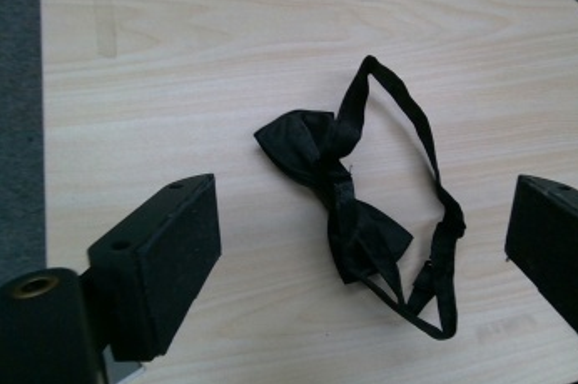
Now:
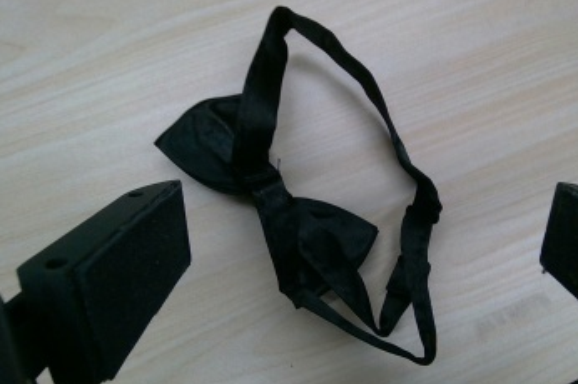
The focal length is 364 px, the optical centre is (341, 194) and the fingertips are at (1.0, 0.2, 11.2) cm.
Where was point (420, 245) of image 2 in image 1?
[449, 251]
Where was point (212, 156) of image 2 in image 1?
[296, 153]
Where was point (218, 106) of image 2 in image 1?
[306, 116]
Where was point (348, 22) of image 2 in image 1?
[409, 77]
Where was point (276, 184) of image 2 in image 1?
[350, 182]
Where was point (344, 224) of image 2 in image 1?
[388, 227]
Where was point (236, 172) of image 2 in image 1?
[320, 167]
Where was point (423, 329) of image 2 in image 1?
[445, 311]
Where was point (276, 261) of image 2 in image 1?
[334, 244]
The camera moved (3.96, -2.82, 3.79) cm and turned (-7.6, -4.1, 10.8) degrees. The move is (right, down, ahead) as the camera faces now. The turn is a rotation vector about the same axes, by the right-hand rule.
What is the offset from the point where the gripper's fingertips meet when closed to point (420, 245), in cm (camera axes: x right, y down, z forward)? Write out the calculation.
In image 1: (449, 251)
Lens distortion: small
Without the rotation = (449, 251) rotated by (7.6, 4.1, -10.8) degrees = (481, 179)
Disparity in y = 179 - 245 = -66 px
Pixels from centre = 179 - 194 = -15 px
Depth = (focal length * move down - pixels from centre * move ahead) / disparity = (364 * (-2.82) - (-15) * 3.79) / (-66) = (-1026.48 - (-56.85)) / (-66) = -969.63 / (-66) = 14.7 cm
Right of the camera = (x - centre x) * depth / focal length = (420 - 341) * 14.7 / 364 = 3.2 cm
Down from the camera = (y - centre y) * depth / focal length = (245 - 194) * 14.7 / 364 = 2.1 cm
From the fingertips = (right, down, depth) - fingertips = (3.2, 2.1, 14.7) - (1.0, 0.2, 11.2) = (2.2, 1.9, 3.5) cm
Between the fingers? no
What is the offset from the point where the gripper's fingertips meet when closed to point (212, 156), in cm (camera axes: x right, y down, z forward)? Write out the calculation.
In image 1: (296, 153)
Lens distortion: small
Without the rotation = (296, 153) rotated by (7.6, 4.1, -10.8) degrees = (310, 111)
Disparity in x = 310 - 212 = 98 px
Pixels from centre = 310 - 341 = -31 px
Depth = (focal length * move right - pixels from centre * move ahead) / disparity = (364 * 3.96 - (-31) * 3.79) / 98 = (1441.44 - (-117.49)) / 98 = 1558.93 / 98 = 15.9 cm
Right of the camera = (x - centre x) * depth / focal length = (212 - 341) * 15.9 / 364 = -5.6 cm
Down from the camera = (y - centre y) * depth / focal length = (156 - 194) * 15.9 / 364 = -1.7 cm
From the fingertips = (right, down, depth) - fingertips = (-5.6, -1.7, 15.9) - (1.0, 0.2, 11.2) = (-6.6, -1.9, 4.7) cm
Between the fingers? no
